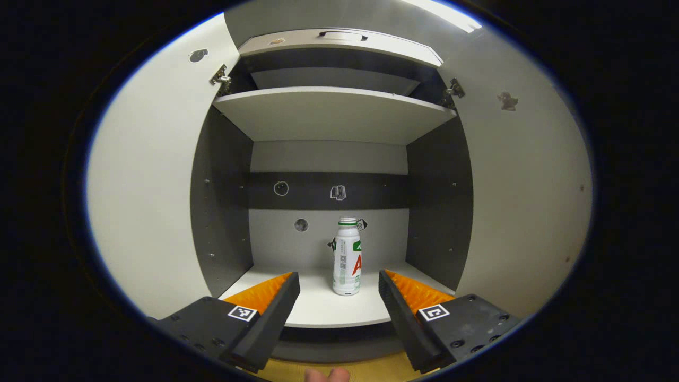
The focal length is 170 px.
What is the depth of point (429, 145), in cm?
38.9
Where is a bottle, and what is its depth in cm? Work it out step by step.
Pixel: (347, 256)
Edge pixels: (333, 255), (362, 258)
Size in the image = sqrt((362 - 333)^2 + (258 - 255)^2) = 29 px
Real size ≈ 6.0 cm
Distance = focal length * real size / size in the image = 170 * 6.0 / 29 = 35.2 cm
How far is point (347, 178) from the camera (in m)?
0.492
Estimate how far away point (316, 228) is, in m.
0.475
